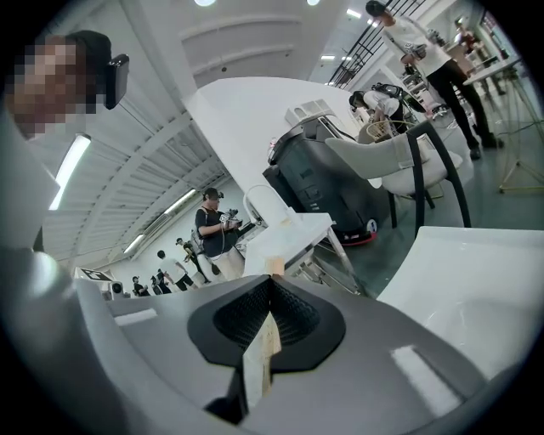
depth check: the spot at pixel [155, 224] vs the spot at pixel [387, 203], which is farther
A. the spot at pixel [387, 203]
B. the spot at pixel [155, 224]
Answer: B.
Is the distance from the camera to the spot at pixel [248, 238] smaller than the distance from the camera to the spot at pixel [254, 247]?
A. Yes
B. No
Answer: B.
the depth at the spot at pixel [284, 228]?
A. 26.0 centimetres
B. 86.9 centimetres
C. 47.6 centimetres
Answer: B.
What distance is the spot at pixel [285, 225] from the camera at?
A. 201.2 centimetres
B. 92.1 centimetres
C. 42.1 centimetres
D. 19.3 centimetres
Answer: B.
